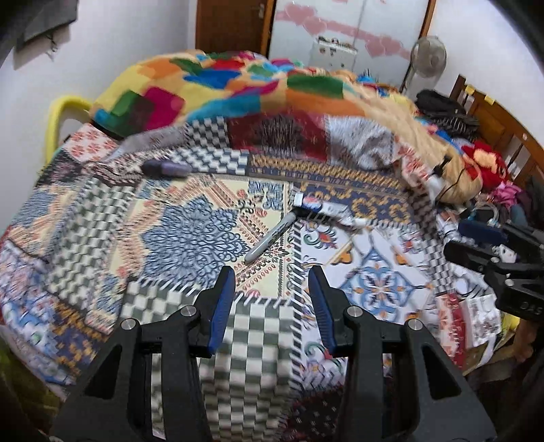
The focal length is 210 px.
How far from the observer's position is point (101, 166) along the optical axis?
0.29m

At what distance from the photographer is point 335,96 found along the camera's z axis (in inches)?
16.48

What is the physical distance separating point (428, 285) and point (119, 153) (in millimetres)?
737

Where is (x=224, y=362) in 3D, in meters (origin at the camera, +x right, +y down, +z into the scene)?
(-0.046, 0.135, 0.160)

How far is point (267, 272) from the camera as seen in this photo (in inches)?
8.76

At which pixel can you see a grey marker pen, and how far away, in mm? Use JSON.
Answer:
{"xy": [272, 236], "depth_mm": 240}

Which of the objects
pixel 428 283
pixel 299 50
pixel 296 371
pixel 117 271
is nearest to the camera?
pixel 296 371

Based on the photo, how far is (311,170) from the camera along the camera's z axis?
33.3 centimetres

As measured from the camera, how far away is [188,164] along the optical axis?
31.5 cm

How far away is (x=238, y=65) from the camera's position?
629 mm

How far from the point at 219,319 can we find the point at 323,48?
1.81 m

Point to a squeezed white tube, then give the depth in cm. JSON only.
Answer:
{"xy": [328, 208], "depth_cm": 26.5}

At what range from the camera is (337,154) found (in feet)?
1.33

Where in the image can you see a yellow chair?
[65, 115]

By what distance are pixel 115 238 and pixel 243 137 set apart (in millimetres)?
321

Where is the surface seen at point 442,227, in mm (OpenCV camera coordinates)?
(439, 23, 409)

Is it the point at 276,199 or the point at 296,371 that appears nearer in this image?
the point at 296,371

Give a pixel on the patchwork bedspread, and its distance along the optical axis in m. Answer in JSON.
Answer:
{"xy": [190, 237], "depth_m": 0.237}

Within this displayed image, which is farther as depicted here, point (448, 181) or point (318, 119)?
point (448, 181)

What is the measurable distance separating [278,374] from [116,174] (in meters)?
0.39

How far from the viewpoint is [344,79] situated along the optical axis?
0.86m
